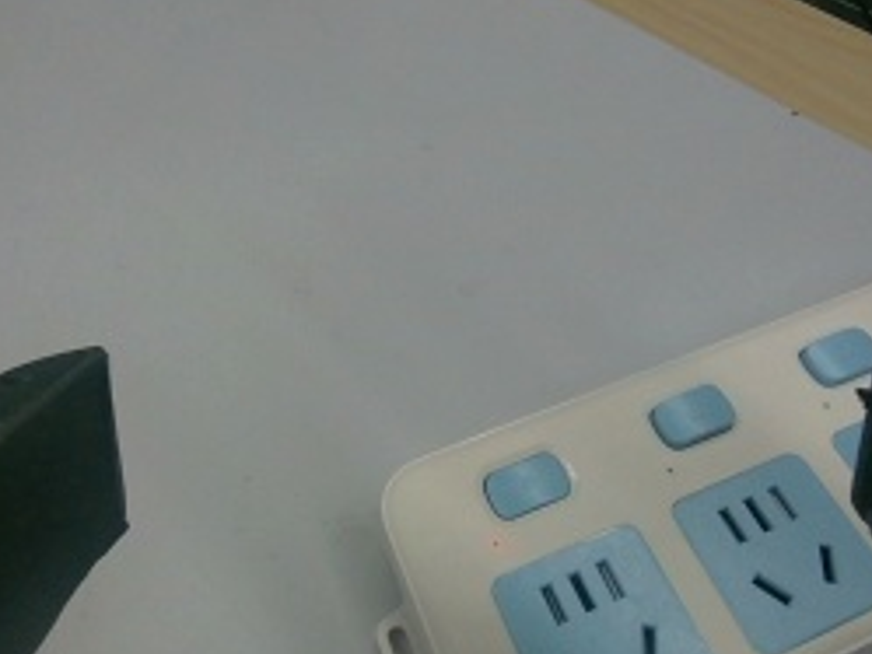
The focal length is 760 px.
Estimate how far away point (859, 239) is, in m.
0.239
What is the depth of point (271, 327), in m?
0.226
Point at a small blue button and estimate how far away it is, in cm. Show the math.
Position in the image: (527, 484)
Endpoints: (488, 501), (566, 470)
Size in pixels = √((566 − 488)² + (501 − 470)²) = 84 px
Real size ≈ 1.8 cm
Distance from the camera = focal length × real size ÷ size in pixels = 760 × 1.8 ÷ 84 = 16.3 cm
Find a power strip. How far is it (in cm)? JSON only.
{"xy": [646, 568], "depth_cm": 15.3}
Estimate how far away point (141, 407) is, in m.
0.212
